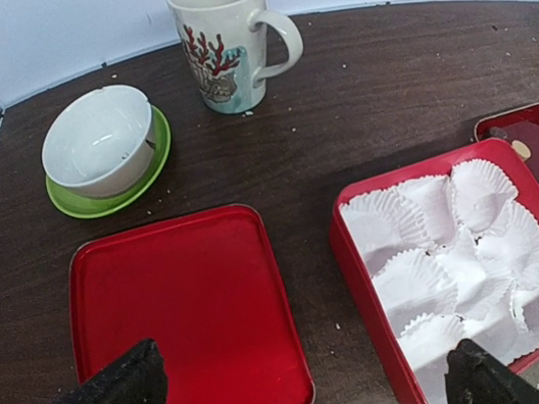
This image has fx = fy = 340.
If this photo were rotated 180 degrees, which would then sit nearer the top edge, the red lid or the reindeer mug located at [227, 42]? Answer in JSON. Answer: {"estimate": "the red lid"}
Which of right or left would make the claim 'the reindeer mug isn't on the gripper's ___' the truth, judging by the camera view? Answer in JSON. Answer: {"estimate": "right"}
Which vertical edge of the picture, right or left, is furthest from the green saucer located at [80, 206]? Answer in JSON. Answer: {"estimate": "right"}
